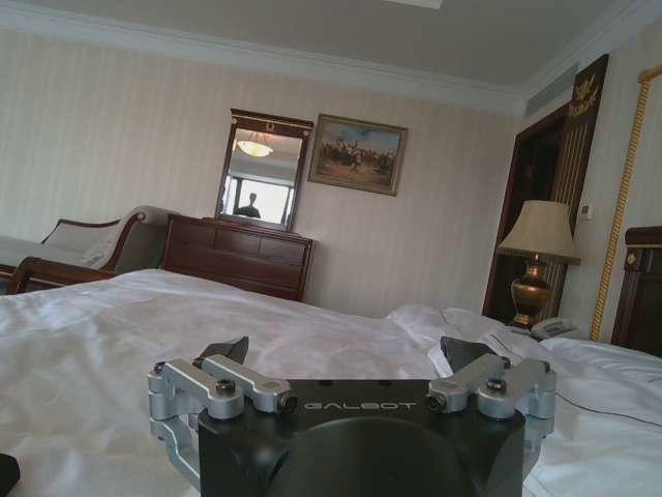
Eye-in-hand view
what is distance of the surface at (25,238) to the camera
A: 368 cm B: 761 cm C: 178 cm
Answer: A
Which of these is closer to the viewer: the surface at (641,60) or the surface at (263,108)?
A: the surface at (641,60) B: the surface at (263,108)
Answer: A
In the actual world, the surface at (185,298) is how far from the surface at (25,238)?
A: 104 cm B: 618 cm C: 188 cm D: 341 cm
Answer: D
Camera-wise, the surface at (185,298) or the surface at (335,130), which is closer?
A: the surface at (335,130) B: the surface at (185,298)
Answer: B
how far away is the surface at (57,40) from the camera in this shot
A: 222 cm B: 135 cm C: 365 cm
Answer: C
